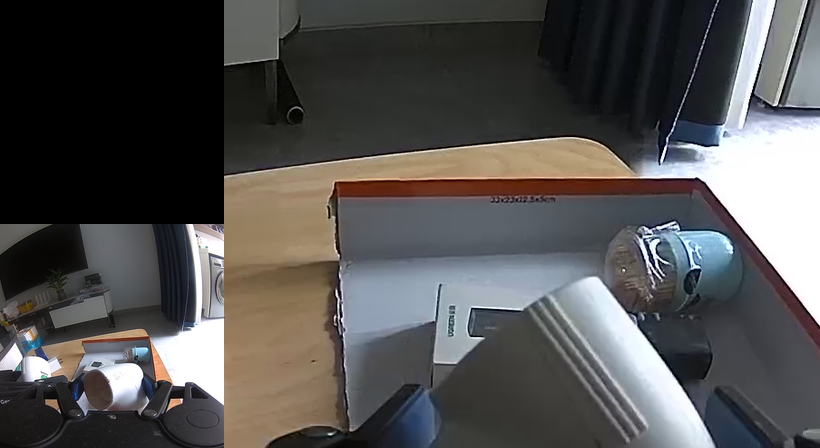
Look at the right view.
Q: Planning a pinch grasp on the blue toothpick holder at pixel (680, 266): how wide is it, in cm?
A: Around 4.8 centimeters
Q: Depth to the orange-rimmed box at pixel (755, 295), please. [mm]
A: Around 372 millimeters
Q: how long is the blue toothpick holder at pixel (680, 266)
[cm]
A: Around 7.9 centimeters
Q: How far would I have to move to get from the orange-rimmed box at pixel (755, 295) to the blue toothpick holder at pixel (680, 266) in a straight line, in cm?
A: Around 5.0 centimeters
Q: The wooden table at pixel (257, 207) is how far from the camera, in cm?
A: Around 41.4 centimeters
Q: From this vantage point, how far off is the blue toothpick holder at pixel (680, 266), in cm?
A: Around 36.0 centimeters
